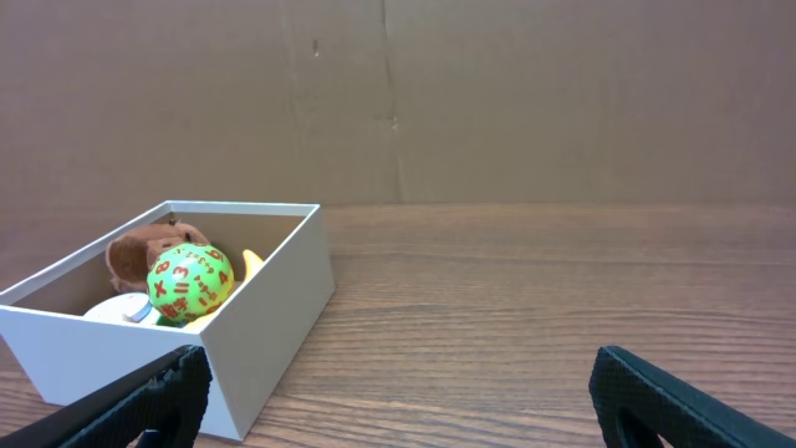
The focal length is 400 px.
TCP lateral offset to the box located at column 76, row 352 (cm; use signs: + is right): -21.9
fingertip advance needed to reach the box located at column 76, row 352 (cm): 13.8
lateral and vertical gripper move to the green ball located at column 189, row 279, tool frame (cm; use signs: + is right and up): (-16.0, -9.9)
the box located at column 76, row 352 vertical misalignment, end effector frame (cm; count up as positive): -12.4
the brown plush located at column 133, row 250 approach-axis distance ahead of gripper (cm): 23.9
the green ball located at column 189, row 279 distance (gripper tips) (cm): 26.9
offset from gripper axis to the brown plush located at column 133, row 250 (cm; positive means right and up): (-23.3, -9.9)
